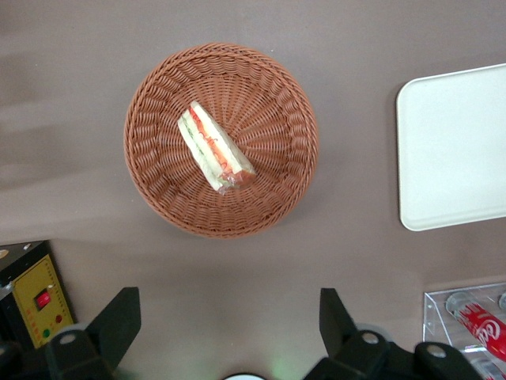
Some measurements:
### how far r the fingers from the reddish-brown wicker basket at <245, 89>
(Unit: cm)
37.9 cm

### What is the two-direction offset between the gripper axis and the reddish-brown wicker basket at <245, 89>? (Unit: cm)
left: 0.1 cm, then up: 16.1 cm

